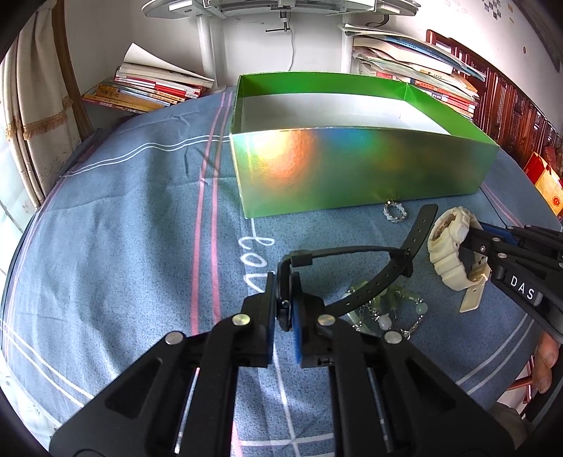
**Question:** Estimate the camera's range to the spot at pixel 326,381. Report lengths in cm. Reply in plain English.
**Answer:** About 9 centimeters.

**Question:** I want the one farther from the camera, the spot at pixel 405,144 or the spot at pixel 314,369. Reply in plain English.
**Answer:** The spot at pixel 405,144 is the farther one.

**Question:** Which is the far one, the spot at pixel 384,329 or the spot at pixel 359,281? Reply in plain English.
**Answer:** I'd go with the spot at pixel 359,281.

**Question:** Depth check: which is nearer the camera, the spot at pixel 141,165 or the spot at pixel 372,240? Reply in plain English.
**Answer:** It looks like the spot at pixel 372,240 is nearer.

